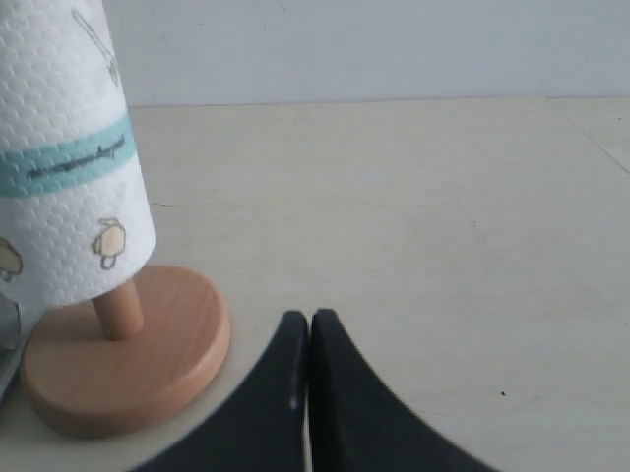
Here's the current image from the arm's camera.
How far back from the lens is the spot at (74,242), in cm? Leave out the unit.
21.5
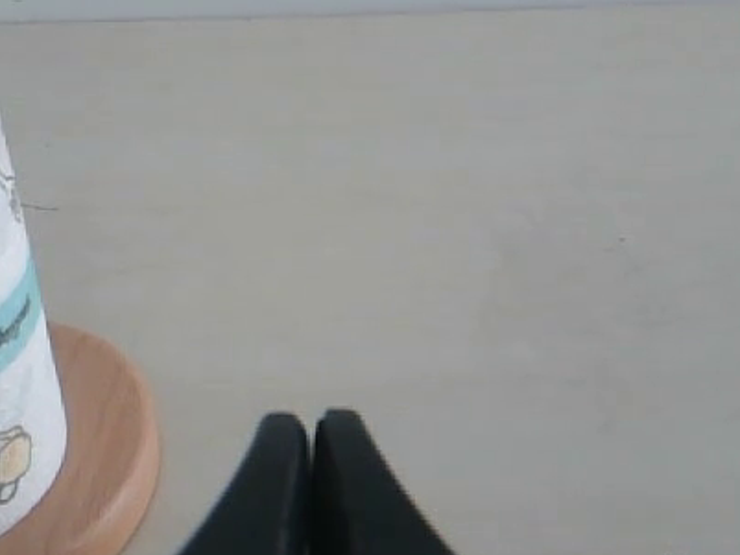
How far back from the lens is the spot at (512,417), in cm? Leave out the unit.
35.9
